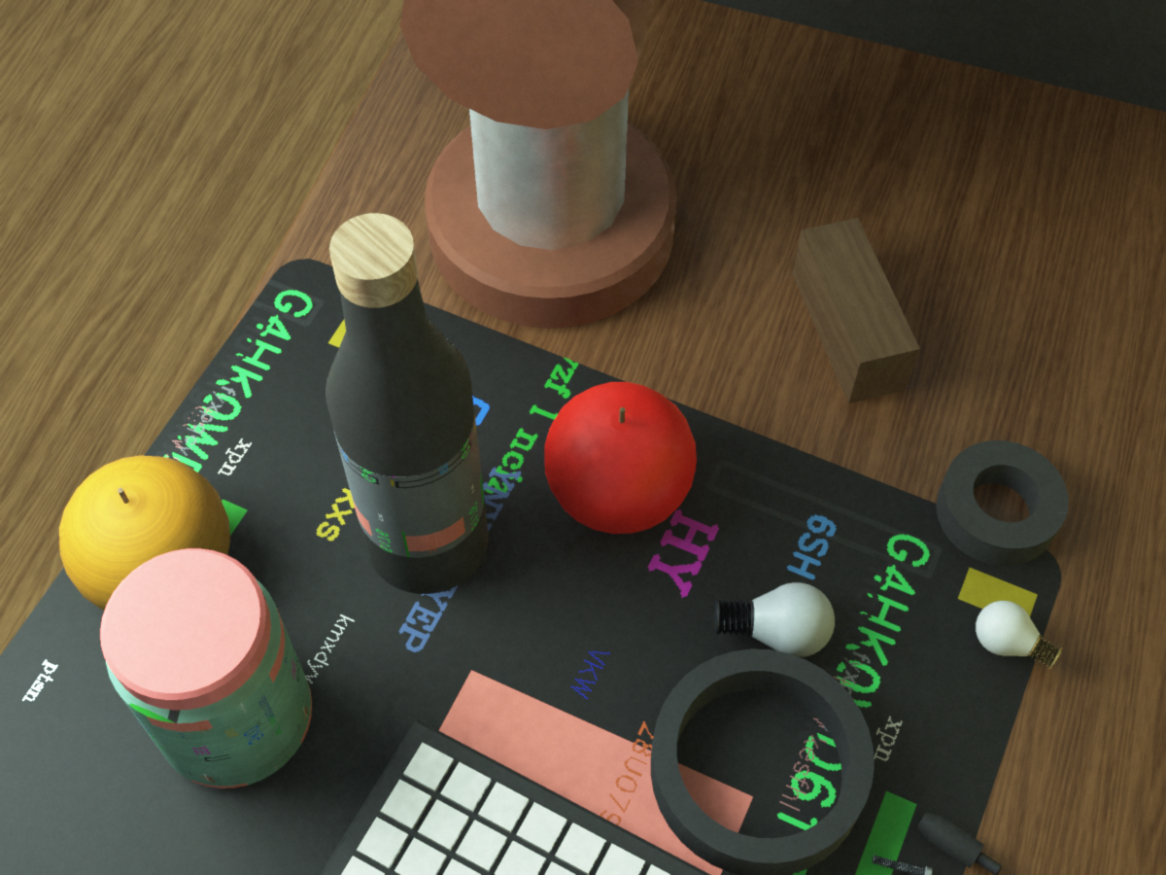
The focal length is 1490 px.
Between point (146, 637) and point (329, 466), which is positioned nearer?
point (146, 637)

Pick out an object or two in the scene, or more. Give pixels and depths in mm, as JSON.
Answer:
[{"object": "bolt", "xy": [902, 866], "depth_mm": 647}, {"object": "bulb", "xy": [1012, 633], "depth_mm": 684}]

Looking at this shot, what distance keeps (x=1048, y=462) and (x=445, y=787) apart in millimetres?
332

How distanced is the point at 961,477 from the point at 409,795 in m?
0.30

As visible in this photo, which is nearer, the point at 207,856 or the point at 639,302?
the point at 207,856

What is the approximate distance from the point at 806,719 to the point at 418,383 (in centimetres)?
24.8

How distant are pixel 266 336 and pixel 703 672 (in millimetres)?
300

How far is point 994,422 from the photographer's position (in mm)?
769

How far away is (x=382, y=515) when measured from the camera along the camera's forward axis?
654 millimetres

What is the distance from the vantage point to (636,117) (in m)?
0.88

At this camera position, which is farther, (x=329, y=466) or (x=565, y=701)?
(x=329, y=466)

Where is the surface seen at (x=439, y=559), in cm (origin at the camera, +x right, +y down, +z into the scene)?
(-6.6, 5.6, 69.0)

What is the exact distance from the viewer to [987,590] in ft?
2.36

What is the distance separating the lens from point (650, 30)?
912 millimetres

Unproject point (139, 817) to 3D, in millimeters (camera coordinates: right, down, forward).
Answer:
(-197, 168, 662)

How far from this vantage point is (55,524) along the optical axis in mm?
1630

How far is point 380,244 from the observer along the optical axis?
0.54 metres

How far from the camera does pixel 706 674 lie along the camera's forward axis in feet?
2.21
